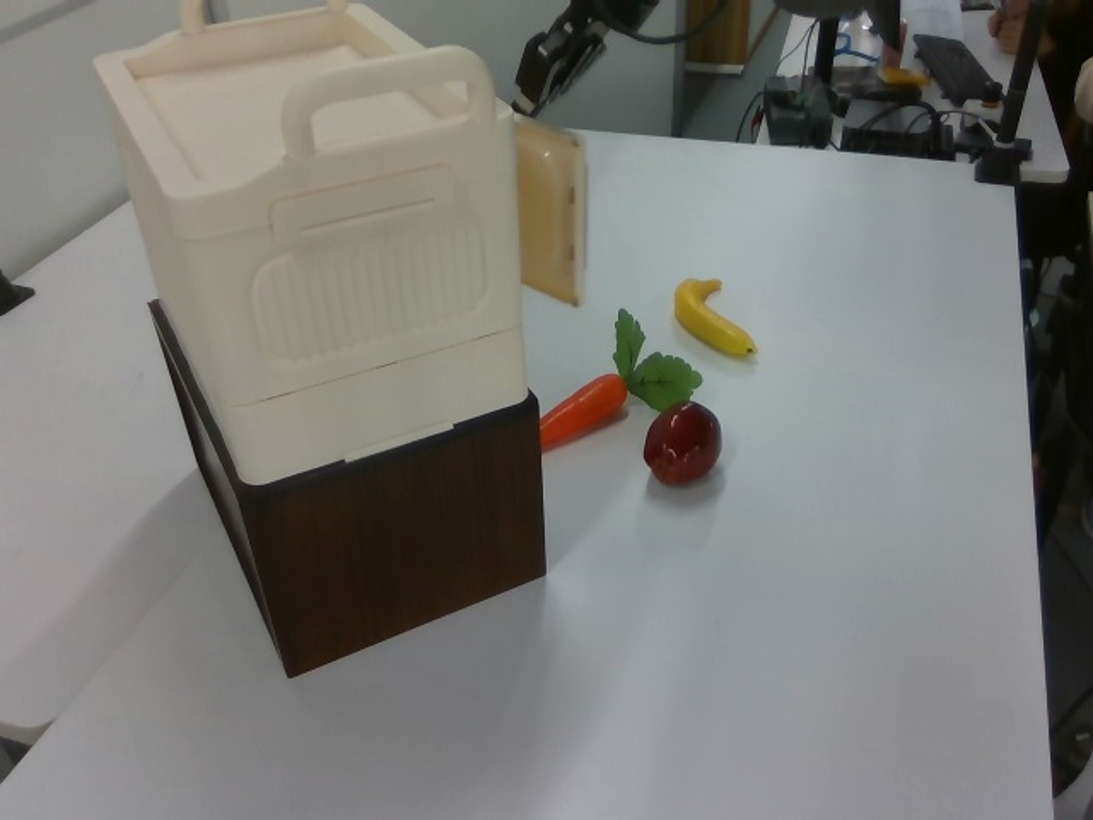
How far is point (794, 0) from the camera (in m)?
0.718
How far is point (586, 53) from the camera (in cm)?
84.4
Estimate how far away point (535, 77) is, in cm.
84.0
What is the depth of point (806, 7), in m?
0.720
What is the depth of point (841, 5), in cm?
71.5
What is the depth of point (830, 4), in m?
0.712
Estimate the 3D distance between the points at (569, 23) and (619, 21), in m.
0.039
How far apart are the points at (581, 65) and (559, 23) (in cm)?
6.0
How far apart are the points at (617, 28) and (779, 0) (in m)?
0.143
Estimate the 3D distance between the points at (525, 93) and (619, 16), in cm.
10.9
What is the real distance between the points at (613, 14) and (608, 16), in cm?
0.4
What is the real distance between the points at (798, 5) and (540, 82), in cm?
21.6
